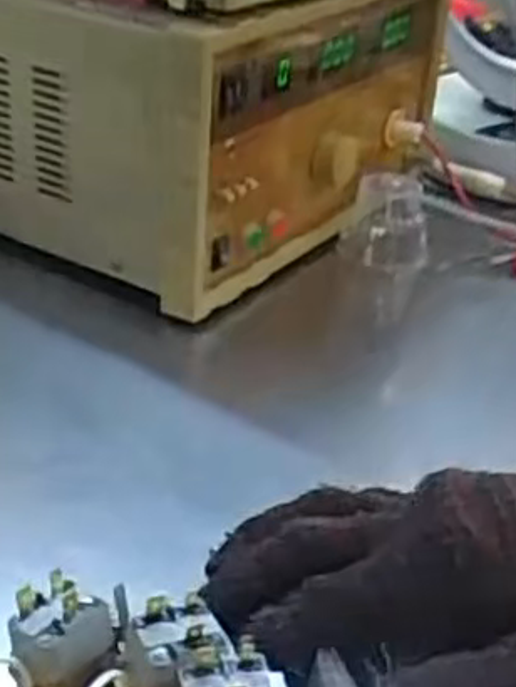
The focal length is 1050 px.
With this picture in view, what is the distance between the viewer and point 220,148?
61.0 cm

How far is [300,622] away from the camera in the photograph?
0.381m

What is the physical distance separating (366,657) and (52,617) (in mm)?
114

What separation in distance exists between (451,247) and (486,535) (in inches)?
16.34

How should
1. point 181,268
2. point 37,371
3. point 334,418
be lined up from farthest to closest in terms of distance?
point 334,418
point 181,268
point 37,371

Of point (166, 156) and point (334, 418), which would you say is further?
point (334, 418)

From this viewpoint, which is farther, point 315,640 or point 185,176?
point 185,176

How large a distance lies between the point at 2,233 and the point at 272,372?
20.7 centimetres

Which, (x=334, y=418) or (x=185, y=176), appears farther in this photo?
(x=334, y=418)

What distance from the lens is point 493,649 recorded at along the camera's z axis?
0.359 metres

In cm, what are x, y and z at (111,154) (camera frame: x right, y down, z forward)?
(-8.9, -11.3, 63.2)

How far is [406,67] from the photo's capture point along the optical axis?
2.669 ft

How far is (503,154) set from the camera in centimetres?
84.9

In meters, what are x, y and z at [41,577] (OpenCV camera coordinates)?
(-0.094, 0.101, 0.446)

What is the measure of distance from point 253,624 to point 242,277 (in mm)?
327

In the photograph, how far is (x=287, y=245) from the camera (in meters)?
0.711

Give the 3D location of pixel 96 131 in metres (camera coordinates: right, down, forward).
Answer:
(-0.097, -0.126, 0.627)

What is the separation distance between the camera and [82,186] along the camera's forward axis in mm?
650

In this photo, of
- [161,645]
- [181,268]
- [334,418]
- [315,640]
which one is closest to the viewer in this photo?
[161,645]

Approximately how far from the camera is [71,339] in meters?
0.625

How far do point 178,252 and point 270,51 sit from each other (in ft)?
0.423

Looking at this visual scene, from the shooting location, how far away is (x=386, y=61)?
0.777 metres

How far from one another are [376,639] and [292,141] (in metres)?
0.394
